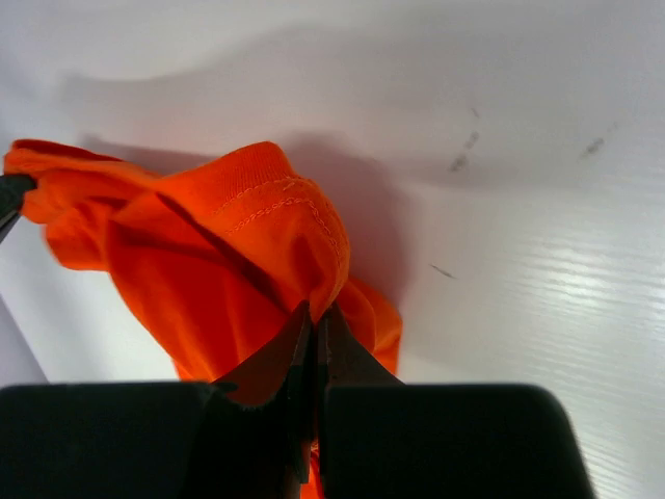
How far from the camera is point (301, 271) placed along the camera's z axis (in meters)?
0.139

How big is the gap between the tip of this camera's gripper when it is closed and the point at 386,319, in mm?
65

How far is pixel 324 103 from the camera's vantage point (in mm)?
185

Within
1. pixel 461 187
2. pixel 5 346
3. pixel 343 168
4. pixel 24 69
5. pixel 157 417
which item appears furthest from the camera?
pixel 5 346

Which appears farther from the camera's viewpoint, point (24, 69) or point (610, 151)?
point (24, 69)

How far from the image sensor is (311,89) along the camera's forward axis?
0.610 ft

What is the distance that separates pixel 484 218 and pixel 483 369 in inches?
3.14

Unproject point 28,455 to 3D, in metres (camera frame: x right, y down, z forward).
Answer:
(-0.023, 0.015, 0.030)

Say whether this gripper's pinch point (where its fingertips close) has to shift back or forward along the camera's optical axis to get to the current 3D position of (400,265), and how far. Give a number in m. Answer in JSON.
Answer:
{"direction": "forward", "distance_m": 0.053}

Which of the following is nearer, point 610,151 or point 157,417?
point 157,417

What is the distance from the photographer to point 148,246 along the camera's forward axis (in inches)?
8.21

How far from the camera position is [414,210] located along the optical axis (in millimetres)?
185

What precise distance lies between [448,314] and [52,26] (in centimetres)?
30.6

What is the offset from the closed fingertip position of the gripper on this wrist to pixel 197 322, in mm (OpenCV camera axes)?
(-57, 13, 39)

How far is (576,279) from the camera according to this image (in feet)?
0.524

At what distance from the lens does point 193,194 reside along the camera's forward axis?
15.1cm

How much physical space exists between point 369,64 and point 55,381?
0.732 m

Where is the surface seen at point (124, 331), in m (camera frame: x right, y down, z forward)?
(-0.218, 0.081, 0.423)

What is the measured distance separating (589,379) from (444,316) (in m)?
0.066

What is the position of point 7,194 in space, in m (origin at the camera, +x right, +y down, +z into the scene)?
(-0.209, -0.037, 0.259)

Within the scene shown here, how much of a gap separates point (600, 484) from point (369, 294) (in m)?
0.143

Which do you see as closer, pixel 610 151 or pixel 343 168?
pixel 610 151

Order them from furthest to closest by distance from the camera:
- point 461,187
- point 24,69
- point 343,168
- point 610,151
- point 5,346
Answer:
1. point 5,346
2. point 24,69
3. point 343,168
4. point 461,187
5. point 610,151

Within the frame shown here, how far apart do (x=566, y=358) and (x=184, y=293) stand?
0.174m

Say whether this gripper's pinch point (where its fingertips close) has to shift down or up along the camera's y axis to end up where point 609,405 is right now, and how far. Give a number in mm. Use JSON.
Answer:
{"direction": "down", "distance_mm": 47}

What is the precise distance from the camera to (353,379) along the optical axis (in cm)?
7.8

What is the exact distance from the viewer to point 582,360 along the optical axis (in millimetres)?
173
